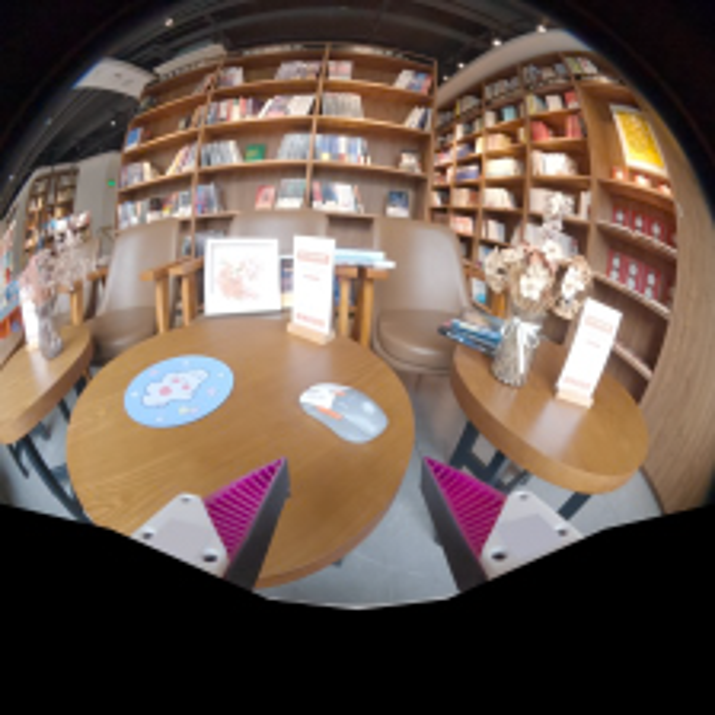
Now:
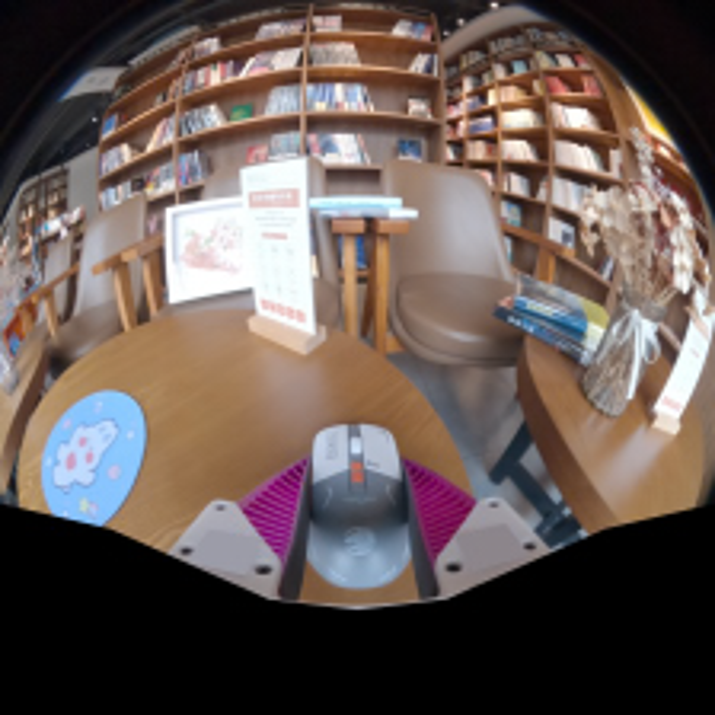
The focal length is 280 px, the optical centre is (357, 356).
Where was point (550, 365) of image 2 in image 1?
[470, 359]
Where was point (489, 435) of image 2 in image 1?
[452, 441]
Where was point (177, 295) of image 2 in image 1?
[211, 309]
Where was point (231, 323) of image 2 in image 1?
[272, 327]
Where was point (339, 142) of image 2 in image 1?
[339, 191]
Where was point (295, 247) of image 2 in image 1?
[322, 284]
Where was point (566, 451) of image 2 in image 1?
[471, 396]
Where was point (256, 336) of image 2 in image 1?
[291, 334]
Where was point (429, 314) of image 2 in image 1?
[399, 336]
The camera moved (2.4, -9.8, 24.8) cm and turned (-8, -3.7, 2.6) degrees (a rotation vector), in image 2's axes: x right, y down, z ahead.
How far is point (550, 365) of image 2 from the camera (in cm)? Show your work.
In image 1: (470, 359)
Lens distortion: too large to triangulate
Estimated depth ≈ 31.3 cm
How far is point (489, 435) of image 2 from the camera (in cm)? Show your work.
In image 1: (452, 441)
Lens distortion: too large to triangulate
Estimated depth ≈ 94.1 cm
